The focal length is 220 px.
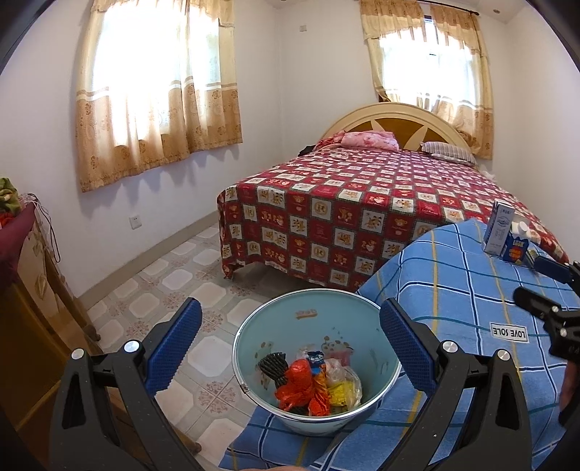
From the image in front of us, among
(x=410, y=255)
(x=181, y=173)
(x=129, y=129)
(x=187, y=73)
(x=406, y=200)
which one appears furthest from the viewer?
(x=181, y=173)

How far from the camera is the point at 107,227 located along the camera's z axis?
43.48 inches

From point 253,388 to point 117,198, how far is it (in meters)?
1.487

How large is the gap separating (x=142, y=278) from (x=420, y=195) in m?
1.691

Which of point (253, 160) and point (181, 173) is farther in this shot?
point (253, 160)

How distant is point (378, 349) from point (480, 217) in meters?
0.641

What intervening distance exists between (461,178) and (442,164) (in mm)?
487

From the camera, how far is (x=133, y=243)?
51.91 inches

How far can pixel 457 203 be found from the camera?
26.09 inches

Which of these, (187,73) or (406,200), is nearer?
(406,200)

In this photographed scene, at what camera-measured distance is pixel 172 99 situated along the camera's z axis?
1.206 m

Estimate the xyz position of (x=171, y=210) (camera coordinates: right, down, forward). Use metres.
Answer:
(-0.939, -0.223, 1.583)

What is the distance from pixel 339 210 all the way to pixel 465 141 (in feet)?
7.430

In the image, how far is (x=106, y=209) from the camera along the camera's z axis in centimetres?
107.3

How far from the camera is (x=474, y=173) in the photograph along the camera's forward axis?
1.308 metres

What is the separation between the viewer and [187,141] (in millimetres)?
1478

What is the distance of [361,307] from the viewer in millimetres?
328

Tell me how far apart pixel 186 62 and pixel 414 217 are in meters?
1.786

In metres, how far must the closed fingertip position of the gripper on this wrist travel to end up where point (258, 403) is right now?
0.157

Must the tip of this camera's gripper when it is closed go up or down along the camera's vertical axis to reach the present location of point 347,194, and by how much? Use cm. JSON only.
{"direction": "up", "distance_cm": 19.3}

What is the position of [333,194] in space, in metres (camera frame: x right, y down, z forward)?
(0.155, -0.159, 0.792)

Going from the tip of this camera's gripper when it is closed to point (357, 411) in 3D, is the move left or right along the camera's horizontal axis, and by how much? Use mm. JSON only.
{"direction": "right", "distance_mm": 69}

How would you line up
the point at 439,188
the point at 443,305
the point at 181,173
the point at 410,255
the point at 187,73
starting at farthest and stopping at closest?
the point at 181,173, the point at 187,73, the point at 439,188, the point at 410,255, the point at 443,305

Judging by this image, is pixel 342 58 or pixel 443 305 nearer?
pixel 443 305

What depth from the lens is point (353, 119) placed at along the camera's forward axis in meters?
2.304

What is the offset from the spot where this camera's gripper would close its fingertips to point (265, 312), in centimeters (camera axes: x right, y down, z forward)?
(-3.7, 7.9, 19.9)

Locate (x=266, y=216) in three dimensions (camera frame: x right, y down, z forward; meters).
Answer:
(-0.105, -0.099, 0.977)
